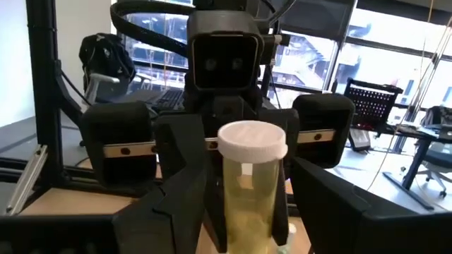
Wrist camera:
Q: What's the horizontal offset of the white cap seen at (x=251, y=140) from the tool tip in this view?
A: left: 0.2 centimetres
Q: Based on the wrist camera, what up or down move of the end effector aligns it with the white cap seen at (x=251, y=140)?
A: up: 1.9 centimetres
